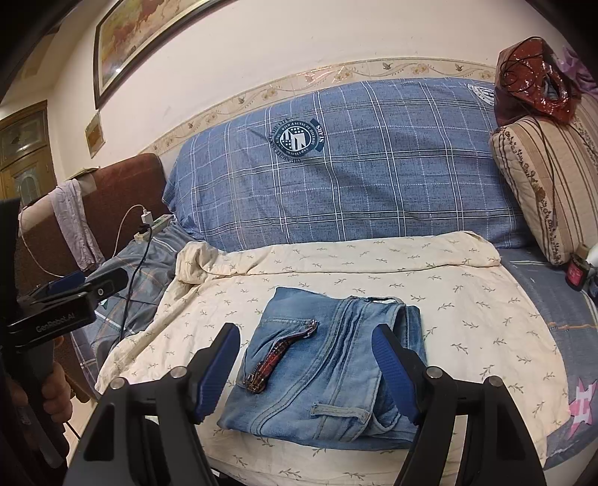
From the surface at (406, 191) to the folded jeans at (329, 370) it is 18 in.
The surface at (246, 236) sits 26 in from the camera.
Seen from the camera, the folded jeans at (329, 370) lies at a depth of 9 in.
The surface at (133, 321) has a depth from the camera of 17 in.
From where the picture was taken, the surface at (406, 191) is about 19 in away.
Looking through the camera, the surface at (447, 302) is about 12 in away.
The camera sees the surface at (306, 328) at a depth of 11 in.
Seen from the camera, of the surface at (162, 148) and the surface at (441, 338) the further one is the surface at (162, 148).
